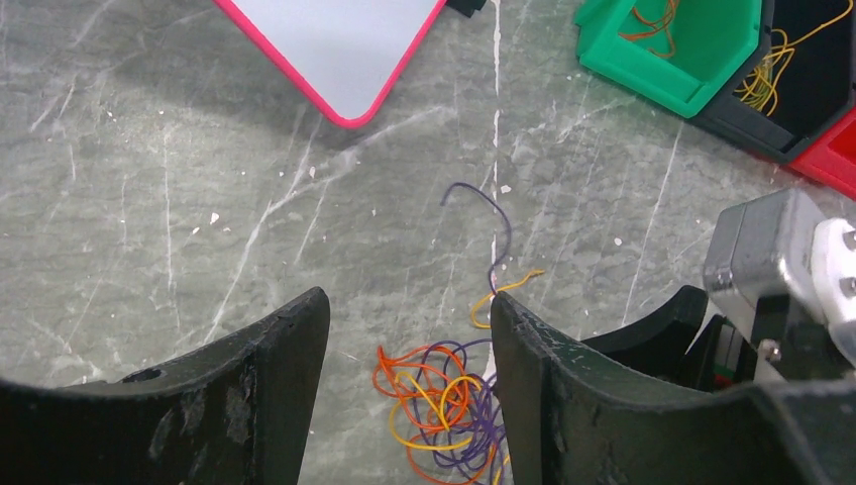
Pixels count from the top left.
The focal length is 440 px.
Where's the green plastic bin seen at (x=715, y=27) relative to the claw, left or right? Confirmed: right.
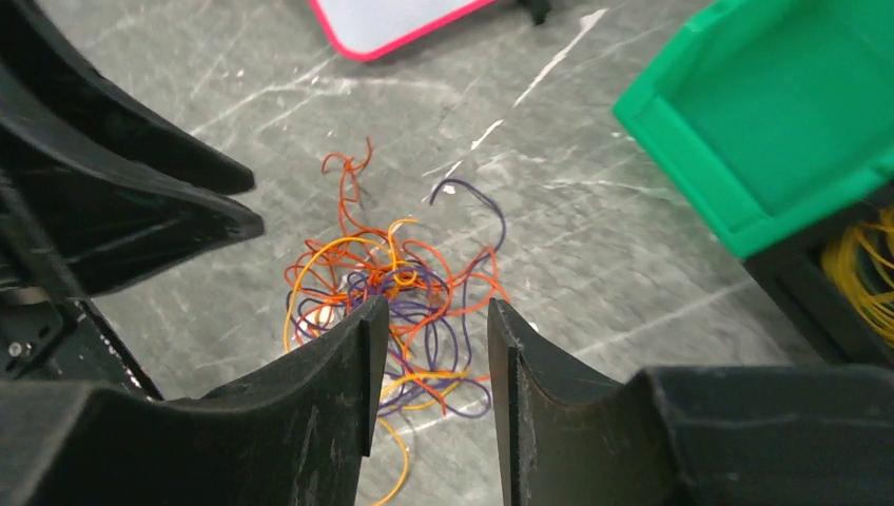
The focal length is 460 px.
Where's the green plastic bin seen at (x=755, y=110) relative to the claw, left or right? Confirmed: right.
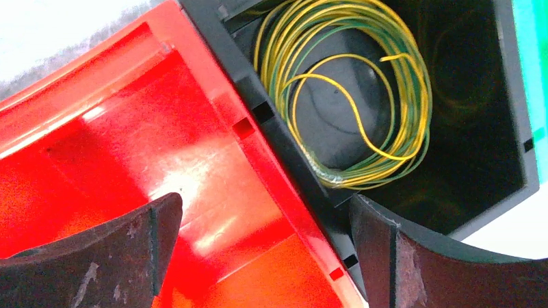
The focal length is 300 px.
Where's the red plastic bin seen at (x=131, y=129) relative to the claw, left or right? Confirmed: left.
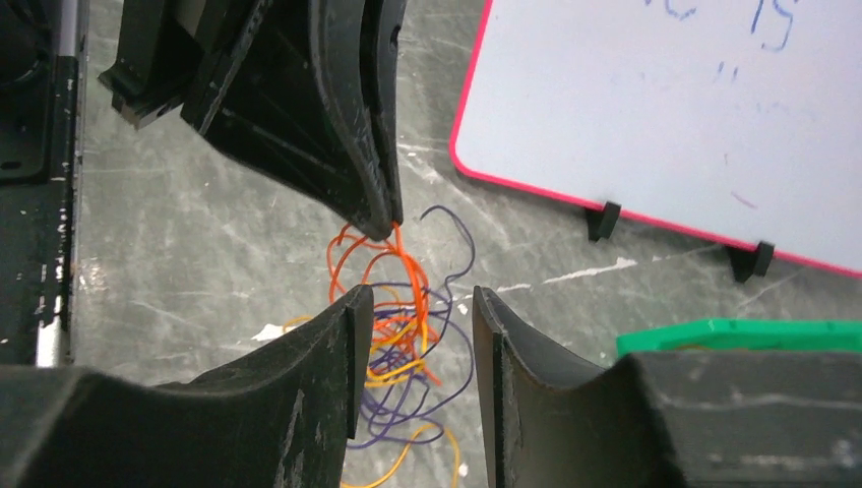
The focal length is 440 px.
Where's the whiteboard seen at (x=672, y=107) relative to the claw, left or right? Confirmed: right.
